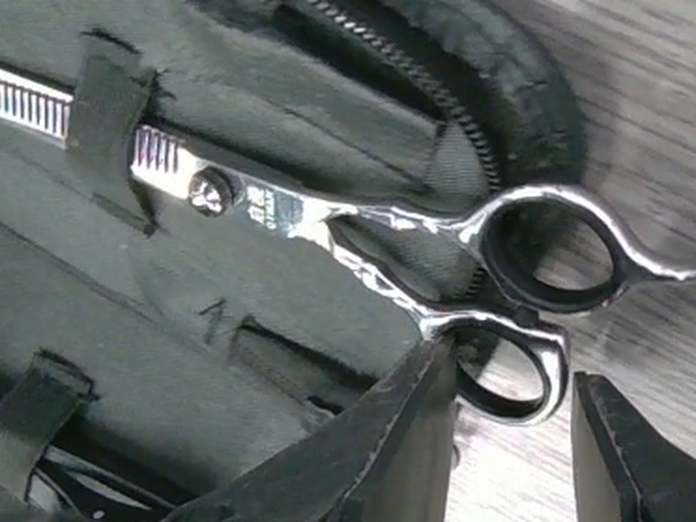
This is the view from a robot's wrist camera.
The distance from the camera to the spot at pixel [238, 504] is 8.7 cm.
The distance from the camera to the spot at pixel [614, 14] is 11.9 cm.
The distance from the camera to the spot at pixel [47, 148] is 19.7 cm.
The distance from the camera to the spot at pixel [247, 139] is 16.3 cm.
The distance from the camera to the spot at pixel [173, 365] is 21.0 cm.
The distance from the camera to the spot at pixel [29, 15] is 17.8 cm.
